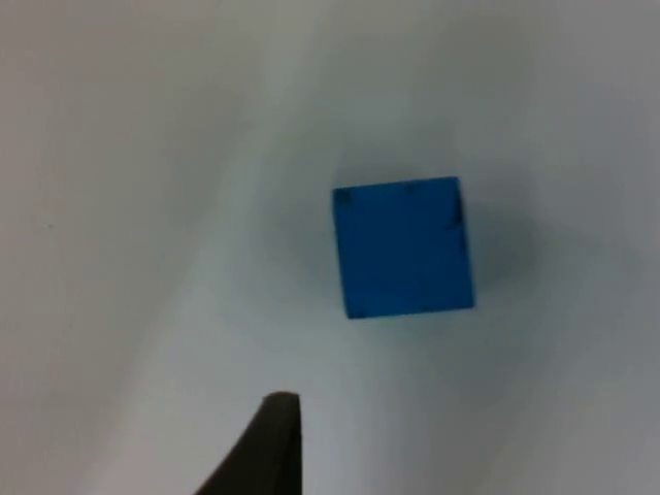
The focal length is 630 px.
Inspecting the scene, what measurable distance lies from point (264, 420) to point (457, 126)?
0.21 meters

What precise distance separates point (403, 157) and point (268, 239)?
72 millimetres

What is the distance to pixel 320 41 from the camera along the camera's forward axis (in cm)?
28.7

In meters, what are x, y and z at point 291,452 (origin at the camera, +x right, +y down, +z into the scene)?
(-0.005, 0.027, 0.092)

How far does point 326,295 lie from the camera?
0.927 feet

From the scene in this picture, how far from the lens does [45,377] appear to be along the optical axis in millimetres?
284

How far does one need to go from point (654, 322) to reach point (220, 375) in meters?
0.19

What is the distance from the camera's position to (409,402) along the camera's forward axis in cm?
28.0

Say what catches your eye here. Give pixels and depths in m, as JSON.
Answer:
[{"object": "blue block", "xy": [402, 249], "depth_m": 0.232}]

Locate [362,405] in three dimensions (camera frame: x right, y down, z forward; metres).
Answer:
(0.015, 0.063, 0.281)

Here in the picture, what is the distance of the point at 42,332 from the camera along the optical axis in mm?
285

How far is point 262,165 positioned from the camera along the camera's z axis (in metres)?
0.28

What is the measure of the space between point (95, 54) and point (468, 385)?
0.23 m

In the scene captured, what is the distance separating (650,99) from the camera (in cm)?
28.3

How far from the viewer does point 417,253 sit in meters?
0.23
